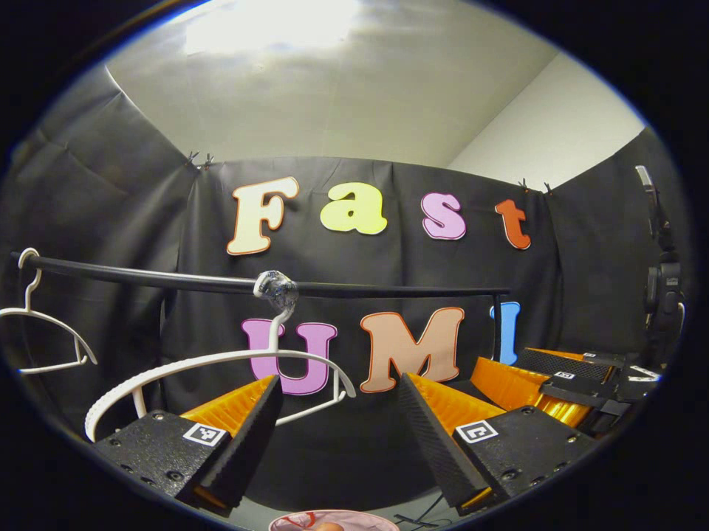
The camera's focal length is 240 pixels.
depth reading for pixel (266,167):
0.630 meters
pixel (258,230) z-depth:
0.559 meters
measured depth of pixel (201,335):
0.477 meters
pixel (201,335)–pixel (406,350) distance:
0.493 meters
